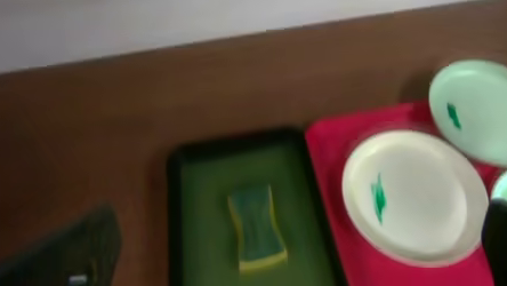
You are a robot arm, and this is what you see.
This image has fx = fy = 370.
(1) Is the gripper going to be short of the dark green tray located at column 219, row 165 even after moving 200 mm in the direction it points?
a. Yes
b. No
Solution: a
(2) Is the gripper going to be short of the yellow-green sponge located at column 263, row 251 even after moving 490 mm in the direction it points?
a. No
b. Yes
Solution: a
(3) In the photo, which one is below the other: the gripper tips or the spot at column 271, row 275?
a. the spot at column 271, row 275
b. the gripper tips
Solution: a
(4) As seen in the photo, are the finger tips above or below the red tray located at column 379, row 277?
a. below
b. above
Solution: b
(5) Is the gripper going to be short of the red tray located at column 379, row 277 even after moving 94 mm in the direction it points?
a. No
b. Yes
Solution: b
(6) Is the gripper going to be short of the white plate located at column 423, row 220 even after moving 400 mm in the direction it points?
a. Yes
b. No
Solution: b
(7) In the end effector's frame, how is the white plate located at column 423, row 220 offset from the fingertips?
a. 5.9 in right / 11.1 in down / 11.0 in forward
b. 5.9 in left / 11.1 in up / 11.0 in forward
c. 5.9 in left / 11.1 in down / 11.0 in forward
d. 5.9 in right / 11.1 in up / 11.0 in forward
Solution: a
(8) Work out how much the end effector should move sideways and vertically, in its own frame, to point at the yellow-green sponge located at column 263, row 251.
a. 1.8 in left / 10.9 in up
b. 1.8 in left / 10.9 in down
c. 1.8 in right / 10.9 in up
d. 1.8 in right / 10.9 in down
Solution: b
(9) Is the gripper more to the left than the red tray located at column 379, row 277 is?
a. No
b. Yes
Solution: b
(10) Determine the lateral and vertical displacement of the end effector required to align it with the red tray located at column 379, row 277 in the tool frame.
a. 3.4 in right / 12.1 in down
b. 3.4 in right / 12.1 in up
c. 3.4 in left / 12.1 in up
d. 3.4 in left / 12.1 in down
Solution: a
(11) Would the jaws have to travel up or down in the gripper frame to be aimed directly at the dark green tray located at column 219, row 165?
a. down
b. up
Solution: a
